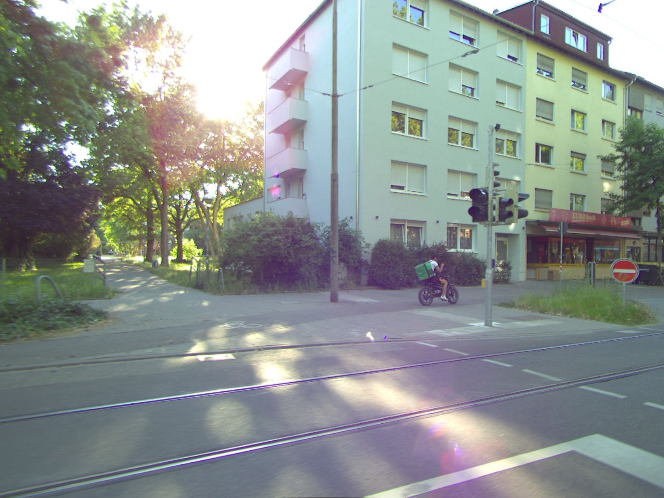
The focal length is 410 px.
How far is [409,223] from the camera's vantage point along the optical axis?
21.4 metres

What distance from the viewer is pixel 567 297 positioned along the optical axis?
12261 mm

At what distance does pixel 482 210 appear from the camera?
9.22 meters

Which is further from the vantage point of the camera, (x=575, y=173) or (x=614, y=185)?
(x=614, y=185)

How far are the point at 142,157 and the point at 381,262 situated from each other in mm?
20715

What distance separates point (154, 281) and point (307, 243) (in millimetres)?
7027

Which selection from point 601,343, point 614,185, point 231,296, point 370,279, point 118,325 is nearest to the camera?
point 601,343

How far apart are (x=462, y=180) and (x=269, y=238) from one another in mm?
12632

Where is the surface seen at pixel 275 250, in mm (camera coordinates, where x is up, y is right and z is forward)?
(-50, -2212, 16037)

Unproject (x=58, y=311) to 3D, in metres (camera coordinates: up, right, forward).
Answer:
(-1.28, -5.90, 8.72)

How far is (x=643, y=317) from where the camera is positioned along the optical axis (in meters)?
10.6

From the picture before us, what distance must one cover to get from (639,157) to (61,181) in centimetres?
3464

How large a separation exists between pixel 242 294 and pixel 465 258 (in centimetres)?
1195

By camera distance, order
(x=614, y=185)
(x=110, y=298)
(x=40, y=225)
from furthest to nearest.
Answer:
(x=614, y=185) > (x=40, y=225) > (x=110, y=298)

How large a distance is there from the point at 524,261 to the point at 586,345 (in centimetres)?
2306

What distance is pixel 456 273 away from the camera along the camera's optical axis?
67.6 ft

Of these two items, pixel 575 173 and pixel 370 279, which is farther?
pixel 575 173

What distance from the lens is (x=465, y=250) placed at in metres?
23.1

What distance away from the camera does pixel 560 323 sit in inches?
377

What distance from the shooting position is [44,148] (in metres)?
26.4

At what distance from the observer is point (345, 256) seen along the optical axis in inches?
713

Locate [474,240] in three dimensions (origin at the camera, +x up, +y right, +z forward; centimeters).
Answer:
(48, 816, 2347)

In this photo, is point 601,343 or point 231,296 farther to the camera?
point 231,296
